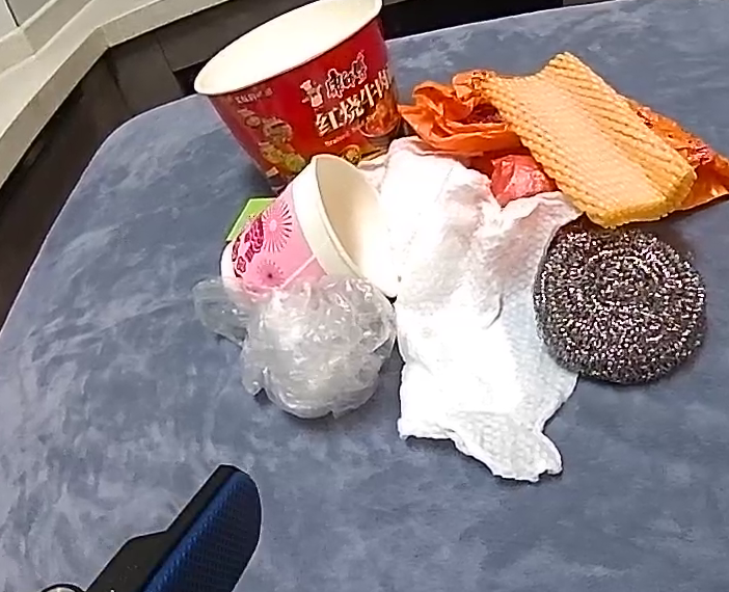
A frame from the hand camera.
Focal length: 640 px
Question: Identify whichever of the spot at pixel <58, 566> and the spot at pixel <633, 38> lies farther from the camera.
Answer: the spot at pixel <633, 38>

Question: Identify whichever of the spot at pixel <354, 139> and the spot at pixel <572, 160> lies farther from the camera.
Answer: the spot at pixel <354, 139>

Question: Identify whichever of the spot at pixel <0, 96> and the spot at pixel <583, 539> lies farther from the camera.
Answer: the spot at pixel <0, 96>

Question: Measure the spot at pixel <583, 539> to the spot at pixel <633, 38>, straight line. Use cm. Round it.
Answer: about 44 centimetres

